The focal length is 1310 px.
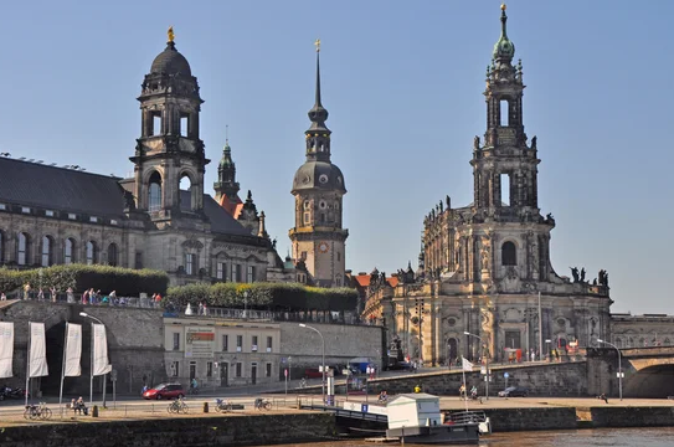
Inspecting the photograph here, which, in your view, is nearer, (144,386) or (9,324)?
(9,324)

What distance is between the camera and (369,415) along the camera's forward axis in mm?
70586

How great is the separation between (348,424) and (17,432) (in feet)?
69.4

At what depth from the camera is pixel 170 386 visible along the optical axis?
75.3 meters

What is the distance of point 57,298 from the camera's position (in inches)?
3116

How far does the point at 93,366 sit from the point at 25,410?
11.4 meters

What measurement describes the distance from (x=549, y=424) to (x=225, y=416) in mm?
24219

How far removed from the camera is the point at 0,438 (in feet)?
177

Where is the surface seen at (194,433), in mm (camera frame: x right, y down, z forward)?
(-6758, 9962, 61859)

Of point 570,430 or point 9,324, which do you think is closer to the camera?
point 9,324

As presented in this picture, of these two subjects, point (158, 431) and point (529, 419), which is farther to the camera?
point (529, 419)

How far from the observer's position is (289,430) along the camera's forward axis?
219ft

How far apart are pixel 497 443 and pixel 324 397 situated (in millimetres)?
10680

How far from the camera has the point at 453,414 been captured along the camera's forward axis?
72244mm

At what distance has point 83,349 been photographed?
3012 inches

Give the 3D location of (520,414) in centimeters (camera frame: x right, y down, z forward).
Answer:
(1101, 1142, 7821)

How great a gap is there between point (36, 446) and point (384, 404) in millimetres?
26657

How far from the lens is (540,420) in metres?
79.0

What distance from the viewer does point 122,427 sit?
5894cm

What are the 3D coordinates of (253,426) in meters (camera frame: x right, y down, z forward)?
(-4.12, 10.06, 64.75)

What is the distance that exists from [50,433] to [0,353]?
10513 mm
